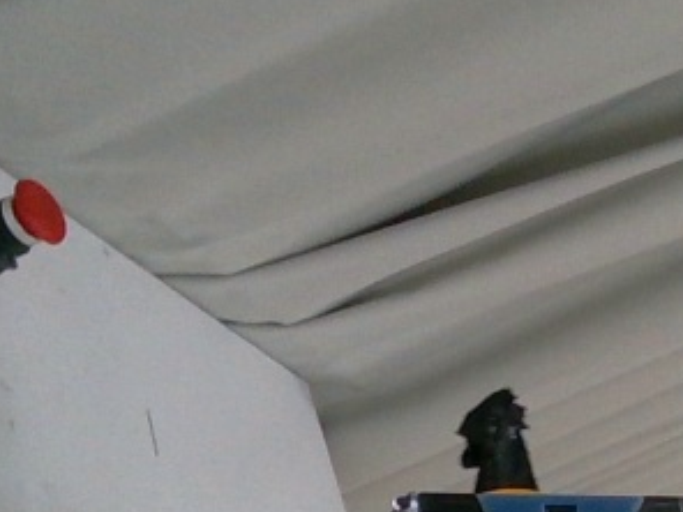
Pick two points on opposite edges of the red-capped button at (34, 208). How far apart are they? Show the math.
Actual span ≈ 3.3 cm
Edge pixels: (16, 190), (63, 237)
Apparent span = √((63 − 16)² + (237 − 190)²) = 66 px
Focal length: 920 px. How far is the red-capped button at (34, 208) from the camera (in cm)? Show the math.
Depth = focal length × actual span / apparent span = 920 × 3.3 / 66 = 46.0 cm
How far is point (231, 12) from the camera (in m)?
0.516
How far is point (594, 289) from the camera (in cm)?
98.6
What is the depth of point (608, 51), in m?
0.641
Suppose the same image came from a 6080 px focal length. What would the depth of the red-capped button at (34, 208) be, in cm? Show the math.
Depth = focal length × actual span / apparent span = 6080 × 3.3 / 66 = 304.0 cm
